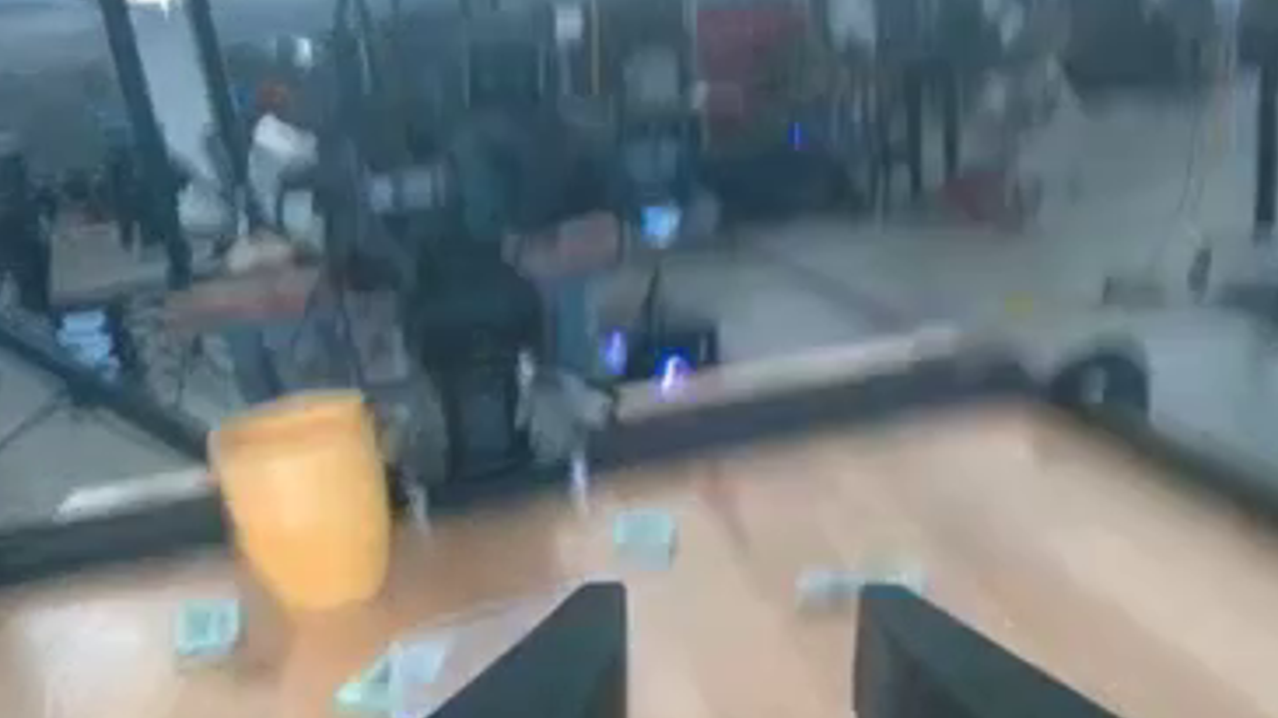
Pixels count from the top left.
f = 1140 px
Prompt: need width of the orange translucent cup at (x=295, y=450)
No need to be exact. Spell it out.
Response: eight centimetres

Prompt: Determine the length of the orange translucent cup at (x=295, y=450). No need to be exact. Spell it out.
Response: eleven centimetres

